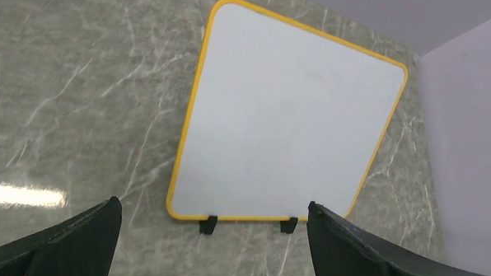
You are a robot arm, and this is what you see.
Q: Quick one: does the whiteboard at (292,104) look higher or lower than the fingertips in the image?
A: In the image, the whiteboard at (292,104) appears higher than the fingertips.
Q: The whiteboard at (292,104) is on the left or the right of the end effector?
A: I'm going with right.
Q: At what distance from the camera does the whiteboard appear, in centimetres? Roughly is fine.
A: Estimated at 44 centimetres.
